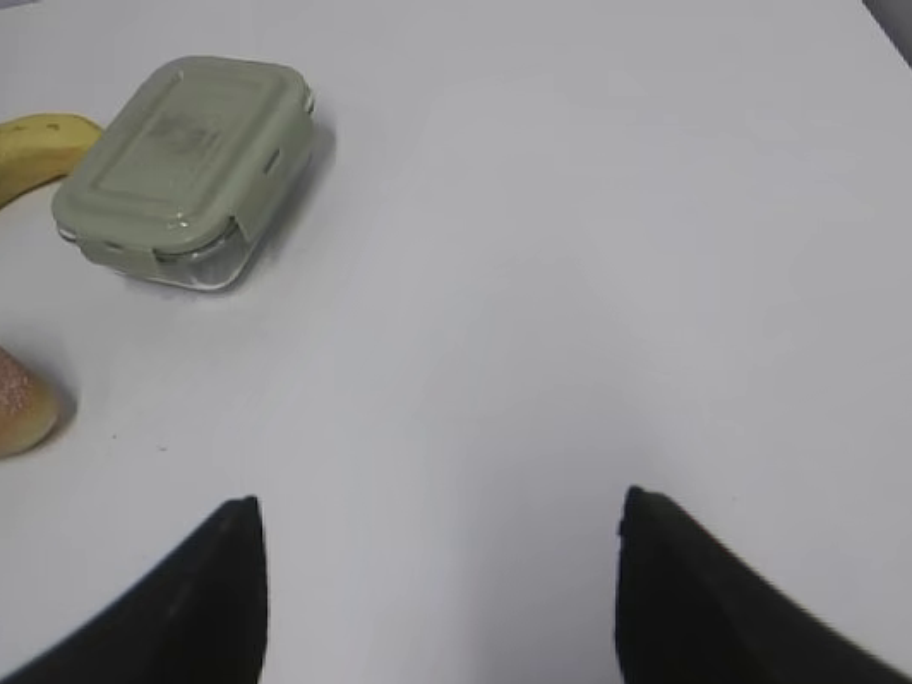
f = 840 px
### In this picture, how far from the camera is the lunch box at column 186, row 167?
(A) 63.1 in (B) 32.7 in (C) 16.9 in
C

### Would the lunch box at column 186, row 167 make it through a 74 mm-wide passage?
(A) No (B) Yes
A

